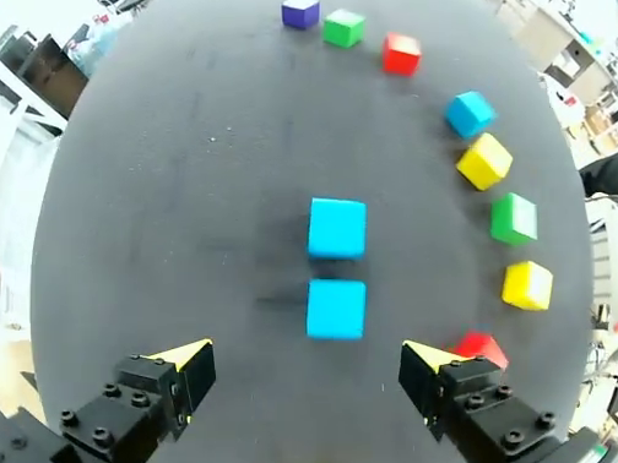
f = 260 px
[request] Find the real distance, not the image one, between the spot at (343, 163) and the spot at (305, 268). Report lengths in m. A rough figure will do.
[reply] 0.08
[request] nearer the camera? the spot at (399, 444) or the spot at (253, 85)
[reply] spot at (399, 444)
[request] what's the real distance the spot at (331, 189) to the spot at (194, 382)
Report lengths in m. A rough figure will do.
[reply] 0.15
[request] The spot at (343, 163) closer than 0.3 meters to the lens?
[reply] Yes.
